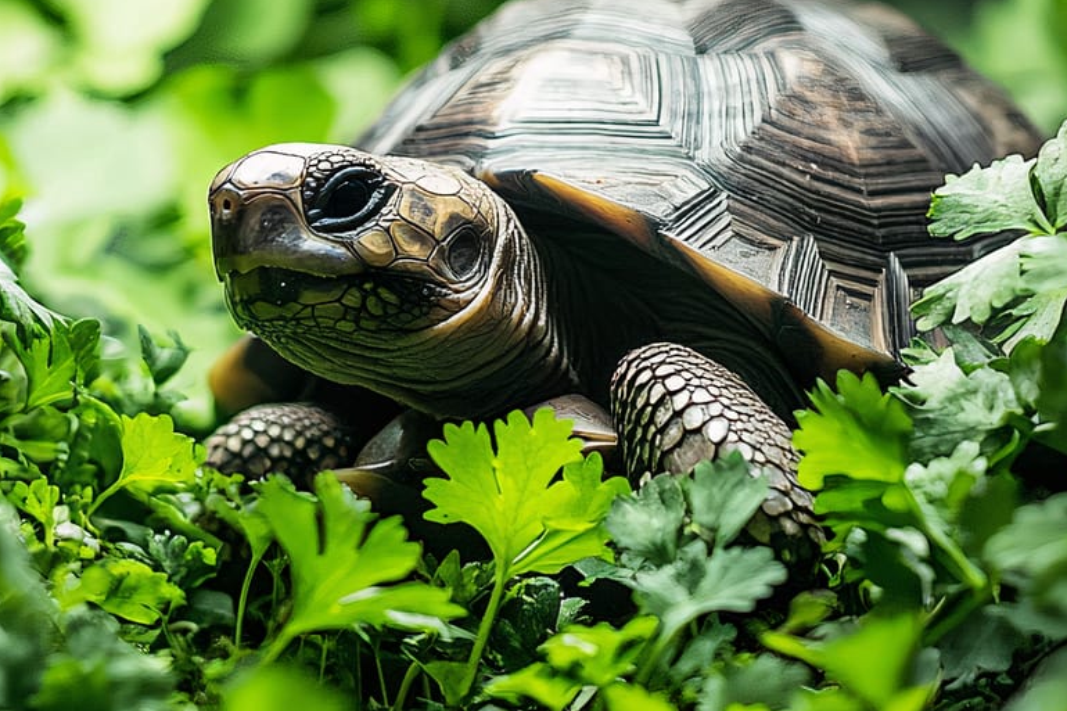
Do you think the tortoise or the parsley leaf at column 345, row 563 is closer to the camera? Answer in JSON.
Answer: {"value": "parsley leaf"}
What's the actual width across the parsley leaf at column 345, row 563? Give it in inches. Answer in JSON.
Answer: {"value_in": 1.4}
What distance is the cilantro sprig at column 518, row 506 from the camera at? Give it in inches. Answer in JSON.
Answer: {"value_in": 15.1}
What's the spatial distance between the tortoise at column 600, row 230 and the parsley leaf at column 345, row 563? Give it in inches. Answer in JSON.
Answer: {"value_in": 6.3}
